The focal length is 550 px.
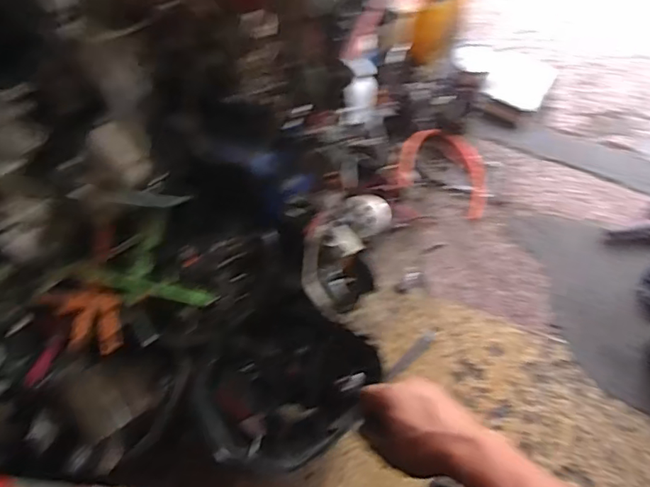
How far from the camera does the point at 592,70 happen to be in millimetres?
1633

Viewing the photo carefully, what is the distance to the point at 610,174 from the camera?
153.2cm

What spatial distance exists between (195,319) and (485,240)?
0.798 metres

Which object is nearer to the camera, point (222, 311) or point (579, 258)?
point (222, 311)

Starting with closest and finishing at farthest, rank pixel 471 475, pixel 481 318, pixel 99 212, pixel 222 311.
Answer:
1. pixel 471 475
2. pixel 99 212
3. pixel 222 311
4. pixel 481 318

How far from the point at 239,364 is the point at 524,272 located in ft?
2.549

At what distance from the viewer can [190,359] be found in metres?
1.269

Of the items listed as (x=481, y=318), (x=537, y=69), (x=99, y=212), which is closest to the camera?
(x=99, y=212)

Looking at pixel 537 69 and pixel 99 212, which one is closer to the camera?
pixel 99 212

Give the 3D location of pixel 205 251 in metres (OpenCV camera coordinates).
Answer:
(-0.248, 0.014, 1.187)

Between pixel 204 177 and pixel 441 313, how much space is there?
27.10 inches

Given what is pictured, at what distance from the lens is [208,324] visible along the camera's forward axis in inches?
48.42

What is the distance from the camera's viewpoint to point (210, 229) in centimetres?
122.6

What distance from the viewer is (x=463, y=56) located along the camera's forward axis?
1.575 m

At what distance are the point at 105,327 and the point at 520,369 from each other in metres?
0.962

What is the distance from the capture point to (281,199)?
125.5 cm

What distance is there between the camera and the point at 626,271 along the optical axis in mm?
1490

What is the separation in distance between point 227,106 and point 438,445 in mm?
866

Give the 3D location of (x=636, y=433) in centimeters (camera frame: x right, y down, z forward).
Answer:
(74.7, 45.3, 128.8)

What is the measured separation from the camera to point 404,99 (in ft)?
4.747

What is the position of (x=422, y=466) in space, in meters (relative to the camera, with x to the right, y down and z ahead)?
(0.084, 0.186, 0.467)

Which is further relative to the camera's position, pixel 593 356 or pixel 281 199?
pixel 593 356

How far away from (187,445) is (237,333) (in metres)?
0.261
